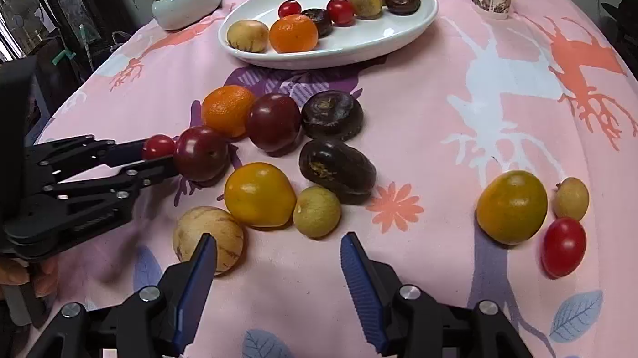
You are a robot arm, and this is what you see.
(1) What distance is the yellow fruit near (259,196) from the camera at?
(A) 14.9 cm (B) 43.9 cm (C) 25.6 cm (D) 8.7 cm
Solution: A
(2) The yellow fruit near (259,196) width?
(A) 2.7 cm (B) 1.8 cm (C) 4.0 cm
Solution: C
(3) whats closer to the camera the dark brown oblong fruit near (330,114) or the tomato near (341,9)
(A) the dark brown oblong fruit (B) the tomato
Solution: A
